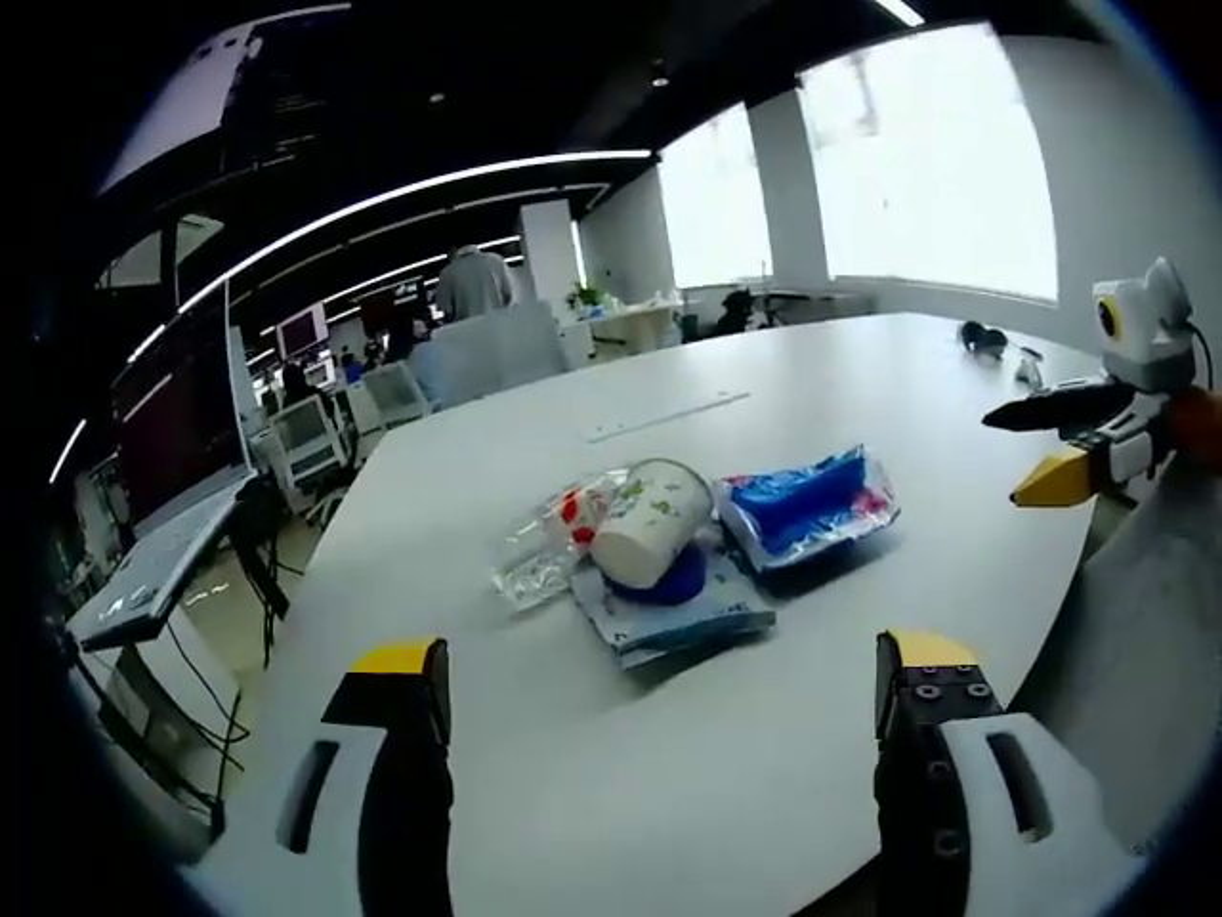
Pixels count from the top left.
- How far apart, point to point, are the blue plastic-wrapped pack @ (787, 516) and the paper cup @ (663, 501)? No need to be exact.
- 9 cm
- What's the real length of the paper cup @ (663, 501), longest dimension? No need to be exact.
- 10 cm
